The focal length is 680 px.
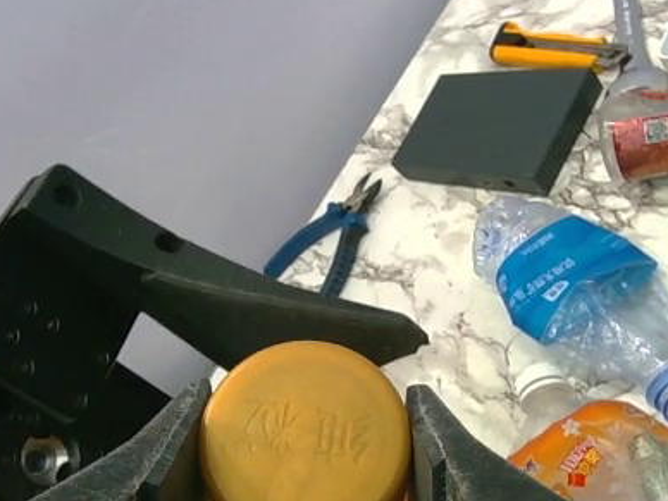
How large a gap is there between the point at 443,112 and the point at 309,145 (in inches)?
7.28

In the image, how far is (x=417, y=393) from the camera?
138mm

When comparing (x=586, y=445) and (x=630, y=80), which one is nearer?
(x=586, y=445)

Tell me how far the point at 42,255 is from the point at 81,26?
46.2 centimetres

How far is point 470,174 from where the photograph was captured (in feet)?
1.803

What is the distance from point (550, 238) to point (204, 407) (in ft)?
1.153

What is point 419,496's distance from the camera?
116 millimetres

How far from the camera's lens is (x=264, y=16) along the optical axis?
0.684 m

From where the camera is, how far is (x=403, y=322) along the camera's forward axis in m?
0.188

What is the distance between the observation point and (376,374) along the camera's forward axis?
0.126 m

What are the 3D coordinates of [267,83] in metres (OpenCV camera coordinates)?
(-0.067, -0.167, 0.701)

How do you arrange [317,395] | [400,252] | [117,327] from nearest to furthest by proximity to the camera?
[317,395]
[117,327]
[400,252]

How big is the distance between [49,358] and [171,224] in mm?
496

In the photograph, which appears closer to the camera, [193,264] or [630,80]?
[193,264]

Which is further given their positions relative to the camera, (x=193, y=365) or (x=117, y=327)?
(x=193, y=365)

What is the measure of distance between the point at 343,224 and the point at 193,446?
519mm

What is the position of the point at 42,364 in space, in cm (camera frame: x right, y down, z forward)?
(-8.2, 3.2, 18.9)

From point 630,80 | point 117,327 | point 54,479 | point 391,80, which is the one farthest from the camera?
point 391,80

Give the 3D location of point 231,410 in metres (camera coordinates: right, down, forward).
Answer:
(-0.019, 0.029, 0.120)

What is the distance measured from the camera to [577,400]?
38.2 centimetres

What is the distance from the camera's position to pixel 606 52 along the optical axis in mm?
530

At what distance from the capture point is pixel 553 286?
0.411m

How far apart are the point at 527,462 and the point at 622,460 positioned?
0.049 m
